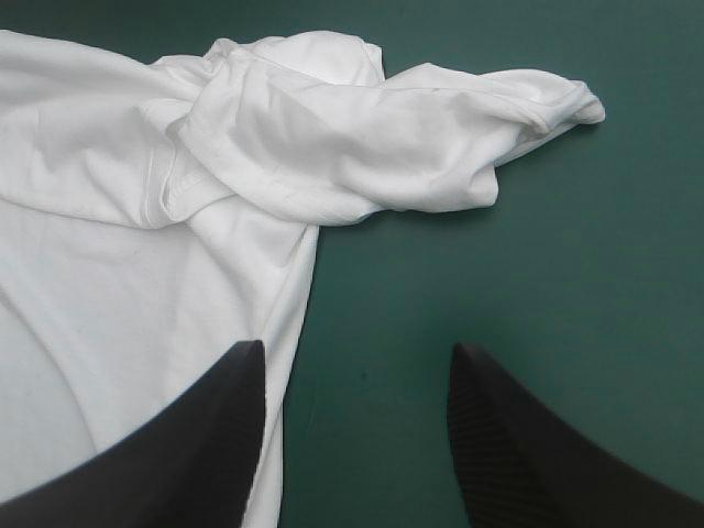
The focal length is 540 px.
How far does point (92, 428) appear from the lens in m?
0.369

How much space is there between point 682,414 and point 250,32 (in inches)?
14.63

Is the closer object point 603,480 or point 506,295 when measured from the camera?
point 603,480

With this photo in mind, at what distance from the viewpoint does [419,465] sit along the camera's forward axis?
32.9 centimetres

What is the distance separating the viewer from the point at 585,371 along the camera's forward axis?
318mm

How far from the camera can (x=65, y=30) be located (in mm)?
435

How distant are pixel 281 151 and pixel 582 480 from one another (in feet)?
0.962

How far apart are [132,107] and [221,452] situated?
349 millimetres

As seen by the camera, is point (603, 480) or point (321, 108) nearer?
point (603, 480)

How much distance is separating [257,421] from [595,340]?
0.263 metres

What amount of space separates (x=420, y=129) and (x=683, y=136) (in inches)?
6.19

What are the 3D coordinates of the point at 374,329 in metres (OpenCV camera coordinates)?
(0.015, 0.058, 0.348)

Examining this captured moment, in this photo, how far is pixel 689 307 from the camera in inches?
12.28

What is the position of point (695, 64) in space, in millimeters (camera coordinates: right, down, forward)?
(210, -106, 333)

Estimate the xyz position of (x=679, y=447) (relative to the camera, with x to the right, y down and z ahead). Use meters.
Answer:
(0.181, 0.115, 0.302)

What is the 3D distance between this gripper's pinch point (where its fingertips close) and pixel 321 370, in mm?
236

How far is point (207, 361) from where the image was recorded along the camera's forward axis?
1.188 ft

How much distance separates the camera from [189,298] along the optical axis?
0.374 meters

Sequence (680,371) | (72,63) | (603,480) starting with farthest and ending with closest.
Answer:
(72,63), (680,371), (603,480)

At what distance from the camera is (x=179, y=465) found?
0.236 feet

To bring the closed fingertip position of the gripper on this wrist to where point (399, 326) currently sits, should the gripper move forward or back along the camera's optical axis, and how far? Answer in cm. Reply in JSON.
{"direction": "forward", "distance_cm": 22.3}

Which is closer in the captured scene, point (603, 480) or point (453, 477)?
point (603, 480)

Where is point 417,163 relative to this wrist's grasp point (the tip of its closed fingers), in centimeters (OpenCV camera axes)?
(3.9, -7.8, 20.7)

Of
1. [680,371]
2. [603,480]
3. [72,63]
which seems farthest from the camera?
[72,63]

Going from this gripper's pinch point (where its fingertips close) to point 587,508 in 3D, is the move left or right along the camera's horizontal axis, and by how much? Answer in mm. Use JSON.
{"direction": "right", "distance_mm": 26}

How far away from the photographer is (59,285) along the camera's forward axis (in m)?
0.399

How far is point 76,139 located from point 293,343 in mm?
226
